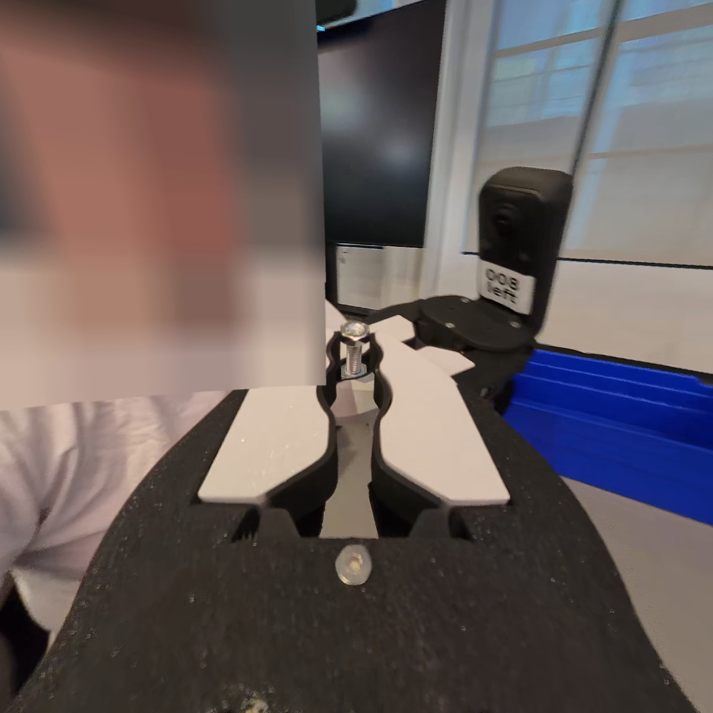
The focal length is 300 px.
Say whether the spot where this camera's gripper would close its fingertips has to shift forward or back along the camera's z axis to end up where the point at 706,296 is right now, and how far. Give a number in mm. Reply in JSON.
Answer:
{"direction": "forward", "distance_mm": 1880}

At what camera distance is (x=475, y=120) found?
7.597 ft

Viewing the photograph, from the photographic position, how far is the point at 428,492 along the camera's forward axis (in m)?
0.064

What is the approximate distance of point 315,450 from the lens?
0.072 m

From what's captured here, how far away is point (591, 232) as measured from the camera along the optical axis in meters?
2.259

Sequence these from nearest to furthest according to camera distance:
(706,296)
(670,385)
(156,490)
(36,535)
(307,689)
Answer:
(307,689)
(156,490)
(36,535)
(670,385)
(706,296)

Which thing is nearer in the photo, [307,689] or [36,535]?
[307,689]

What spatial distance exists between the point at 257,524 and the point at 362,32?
198.0cm

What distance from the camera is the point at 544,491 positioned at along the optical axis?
64 millimetres

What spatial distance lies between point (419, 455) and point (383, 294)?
9.539ft

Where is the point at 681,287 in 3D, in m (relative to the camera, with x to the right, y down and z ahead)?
(2.246, -0.474, 2.069)

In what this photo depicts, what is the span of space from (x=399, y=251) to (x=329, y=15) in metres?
1.585

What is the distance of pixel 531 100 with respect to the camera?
85.63 inches

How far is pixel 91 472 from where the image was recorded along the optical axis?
0.842 ft

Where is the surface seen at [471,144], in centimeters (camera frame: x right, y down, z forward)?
(91.3, -169.1, 238.4)

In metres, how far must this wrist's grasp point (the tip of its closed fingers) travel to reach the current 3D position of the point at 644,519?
0.445

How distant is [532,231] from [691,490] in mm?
407

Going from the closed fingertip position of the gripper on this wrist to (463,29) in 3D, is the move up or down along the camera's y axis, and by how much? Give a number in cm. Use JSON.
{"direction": "up", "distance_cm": 232.7}

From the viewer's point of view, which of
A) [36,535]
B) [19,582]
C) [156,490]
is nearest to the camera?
[156,490]

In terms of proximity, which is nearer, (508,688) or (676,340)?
(508,688)

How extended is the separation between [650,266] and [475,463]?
2.968m

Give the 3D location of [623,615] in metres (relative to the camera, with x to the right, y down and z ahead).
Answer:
(0.042, 0.041, 0.047)

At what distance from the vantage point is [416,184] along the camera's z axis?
4.898 feet

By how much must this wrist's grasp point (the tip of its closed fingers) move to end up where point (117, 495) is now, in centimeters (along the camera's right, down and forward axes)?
(-22.0, 13.8, 13.3)

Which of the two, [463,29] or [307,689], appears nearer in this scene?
[307,689]

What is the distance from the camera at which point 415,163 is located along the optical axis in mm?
1457

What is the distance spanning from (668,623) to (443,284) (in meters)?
2.817
